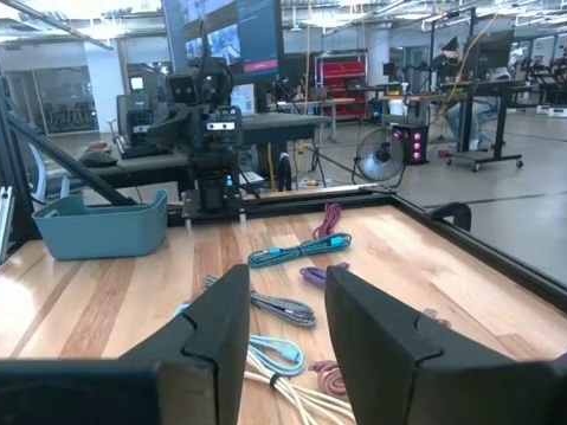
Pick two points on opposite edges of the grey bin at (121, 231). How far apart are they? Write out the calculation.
True span ≈ 19.4 cm
Opposite edges: (39, 229), (166, 222)
Span in pixels = √((166 − 39)² + (229 − 222)²) = 127 px
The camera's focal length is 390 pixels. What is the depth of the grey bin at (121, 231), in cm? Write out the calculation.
Distance = focal length × true span / span in pixels = 390 × 19.4 / 127 = 59.6 cm
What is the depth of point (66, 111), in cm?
428.9
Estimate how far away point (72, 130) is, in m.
4.383
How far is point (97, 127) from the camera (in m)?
4.468
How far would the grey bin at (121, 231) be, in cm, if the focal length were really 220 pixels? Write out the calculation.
Distance = focal length × true span / span in pixels = 220 × 19.4 / 127 = 33.6 cm
